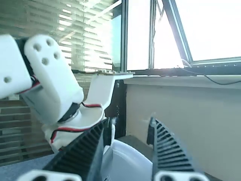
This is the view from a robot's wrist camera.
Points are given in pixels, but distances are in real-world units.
- est. distance point [192, 89] to point [181, 22]: 55.3 centimetres
- point [80, 145] / point [217, 78] distance: 40.8 centimetres
- point [192, 89] range from camera: 49.8 centimetres
- point [120, 59] → point [207, 36] length: 44.9 centimetres
- point [55, 127] z distance from camera: 15.9 centimetres
- point [80, 145] vs point [120, 59] nearer: Point [80, 145]
